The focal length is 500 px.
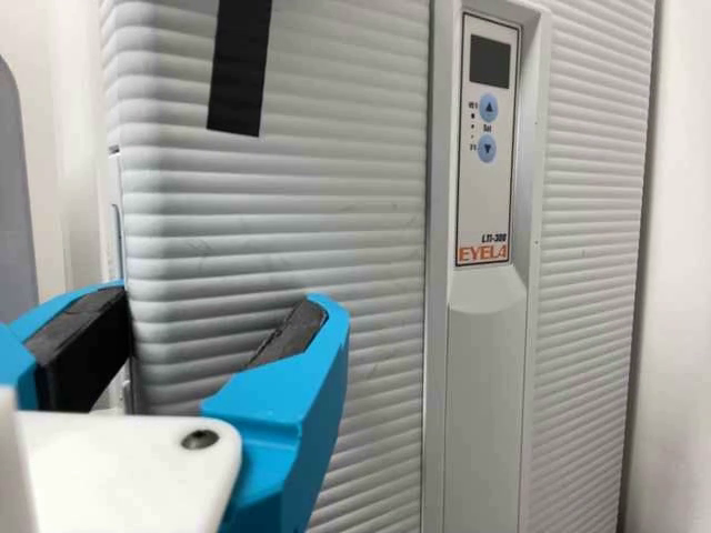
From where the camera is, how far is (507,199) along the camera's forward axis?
0.837 feet

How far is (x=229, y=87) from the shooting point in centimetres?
16.9

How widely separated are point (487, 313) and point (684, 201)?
0.177m

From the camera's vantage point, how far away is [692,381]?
0.329 m

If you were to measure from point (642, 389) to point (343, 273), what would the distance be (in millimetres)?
276

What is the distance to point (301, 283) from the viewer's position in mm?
191

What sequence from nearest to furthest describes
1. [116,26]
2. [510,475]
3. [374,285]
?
[116,26] → [374,285] → [510,475]

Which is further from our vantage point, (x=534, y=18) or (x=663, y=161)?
(x=663, y=161)

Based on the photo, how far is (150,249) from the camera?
0.164 metres

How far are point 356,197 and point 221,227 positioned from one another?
5.5 centimetres

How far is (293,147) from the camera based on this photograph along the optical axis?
0.183m

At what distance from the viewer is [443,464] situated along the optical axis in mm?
243

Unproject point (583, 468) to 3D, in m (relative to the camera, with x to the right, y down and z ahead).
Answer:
(0.150, 0.133, 0.330)

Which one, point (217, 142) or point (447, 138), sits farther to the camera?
point (447, 138)

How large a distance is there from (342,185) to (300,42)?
5.3cm

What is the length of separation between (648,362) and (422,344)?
21.8 centimetres

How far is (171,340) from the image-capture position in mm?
169

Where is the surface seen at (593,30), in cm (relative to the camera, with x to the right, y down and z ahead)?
(13.3, -13.1, 28.1)

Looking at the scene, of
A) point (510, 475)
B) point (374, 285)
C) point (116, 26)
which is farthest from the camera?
point (510, 475)

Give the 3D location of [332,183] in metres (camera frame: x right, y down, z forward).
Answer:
(-0.009, -0.032, 0.194)

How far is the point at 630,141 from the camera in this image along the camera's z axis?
0.319 meters

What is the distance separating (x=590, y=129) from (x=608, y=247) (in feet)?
0.249

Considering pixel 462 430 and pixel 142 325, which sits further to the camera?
pixel 462 430
